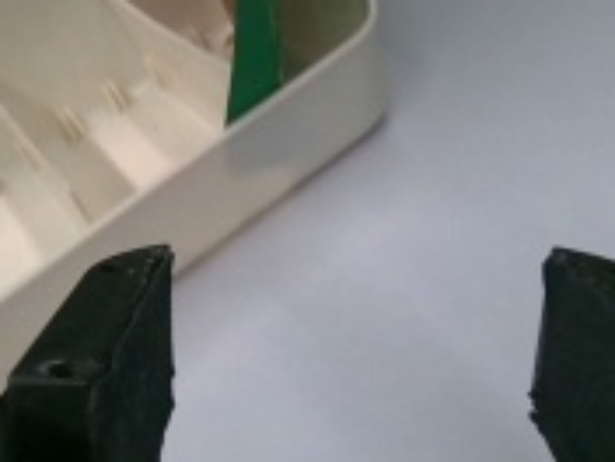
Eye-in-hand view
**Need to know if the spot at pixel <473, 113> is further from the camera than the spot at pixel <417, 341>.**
Yes

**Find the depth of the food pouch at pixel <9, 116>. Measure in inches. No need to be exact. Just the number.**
No food pouch visible

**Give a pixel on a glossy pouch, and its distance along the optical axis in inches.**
No glossy pouch in view

